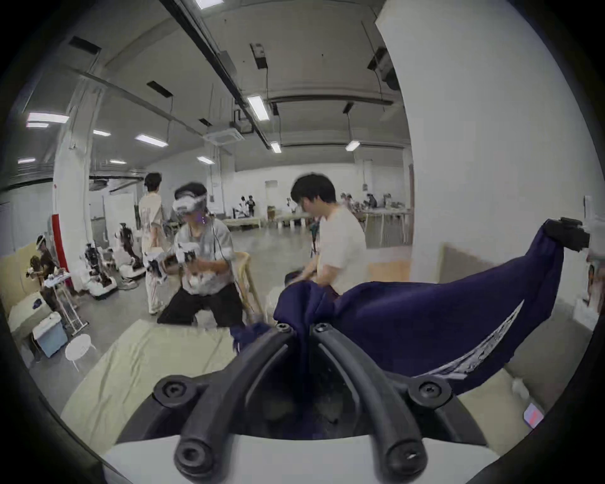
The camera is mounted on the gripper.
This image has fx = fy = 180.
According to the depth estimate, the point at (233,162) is 773 centimeters from the camera.
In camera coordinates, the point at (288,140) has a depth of 786 centimeters.
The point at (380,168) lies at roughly 796 centimeters from the camera.
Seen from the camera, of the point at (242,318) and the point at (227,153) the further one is the point at (227,153).
